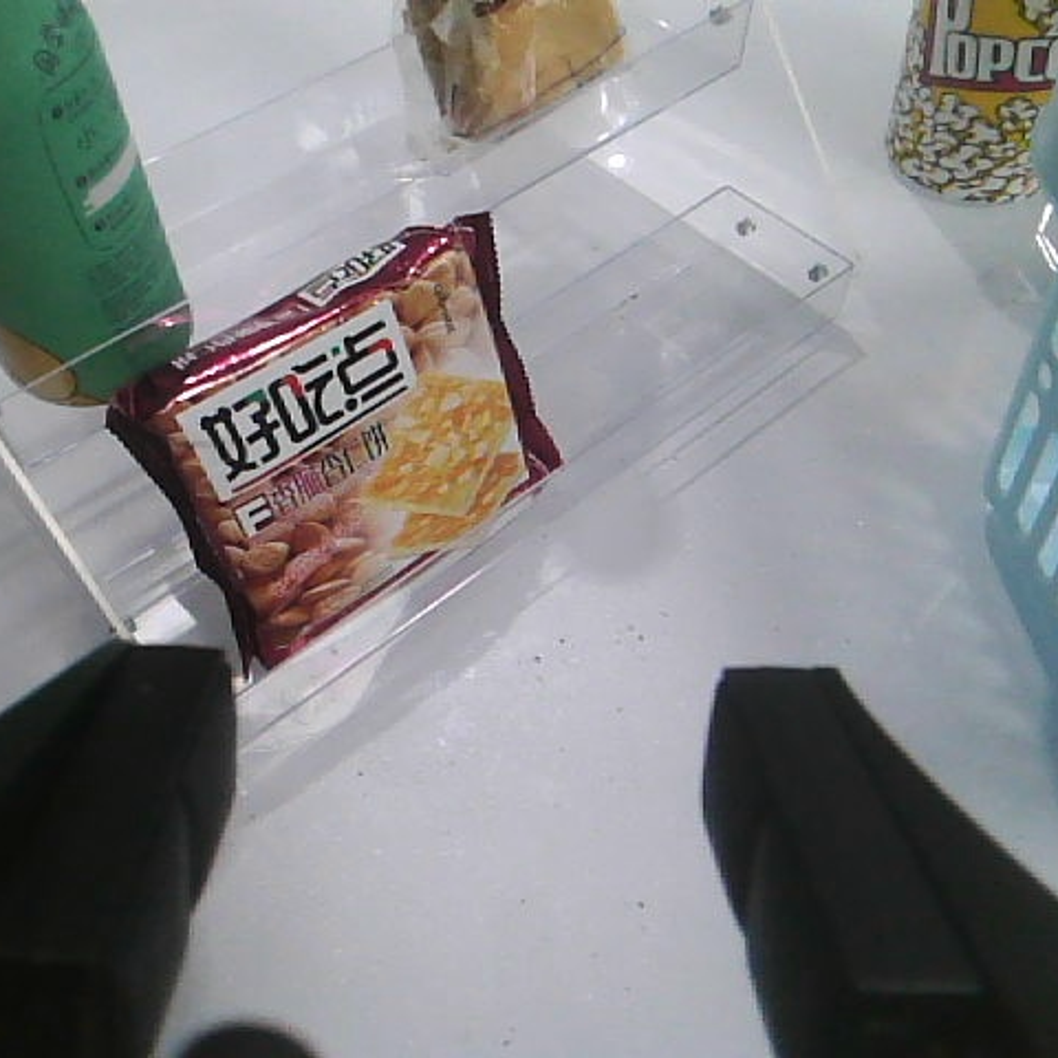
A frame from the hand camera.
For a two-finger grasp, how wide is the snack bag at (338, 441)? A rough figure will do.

133 millimetres

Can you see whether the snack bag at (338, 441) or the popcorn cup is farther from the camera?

the popcorn cup

